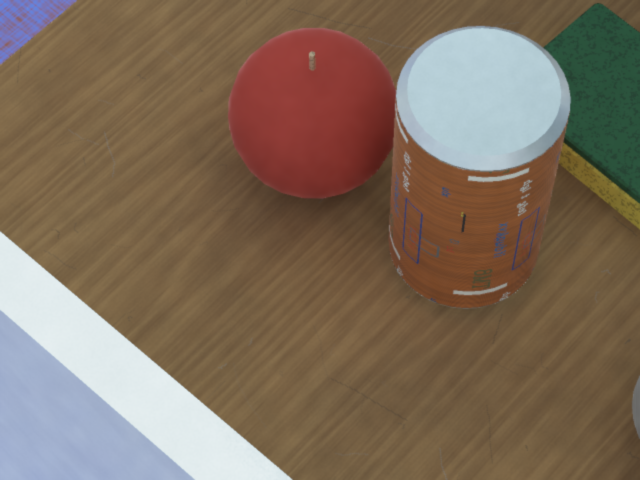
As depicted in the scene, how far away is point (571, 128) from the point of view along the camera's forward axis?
722 millimetres

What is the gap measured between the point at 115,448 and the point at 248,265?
0.17 meters

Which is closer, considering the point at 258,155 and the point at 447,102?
the point at 447,102

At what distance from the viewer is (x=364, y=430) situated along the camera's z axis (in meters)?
0.68

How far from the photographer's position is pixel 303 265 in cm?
71.8

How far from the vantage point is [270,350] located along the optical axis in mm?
699

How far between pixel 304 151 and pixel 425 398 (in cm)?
11.6

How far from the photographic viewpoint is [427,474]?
2.200ft

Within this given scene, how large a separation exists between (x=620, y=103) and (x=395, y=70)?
10.8 cm

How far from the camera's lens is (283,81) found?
684 mm

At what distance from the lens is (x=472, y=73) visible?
2.032 ft

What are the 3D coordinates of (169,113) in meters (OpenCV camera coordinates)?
(-0.070, -0.059, 0.758)

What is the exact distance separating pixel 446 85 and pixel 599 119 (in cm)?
13.2

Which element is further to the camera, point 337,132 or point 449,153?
point 337,132

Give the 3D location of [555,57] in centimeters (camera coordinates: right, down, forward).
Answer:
(10.7, -8.3, 74.1)

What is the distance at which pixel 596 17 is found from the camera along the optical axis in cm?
75.1

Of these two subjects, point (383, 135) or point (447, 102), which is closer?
point (447, 102)
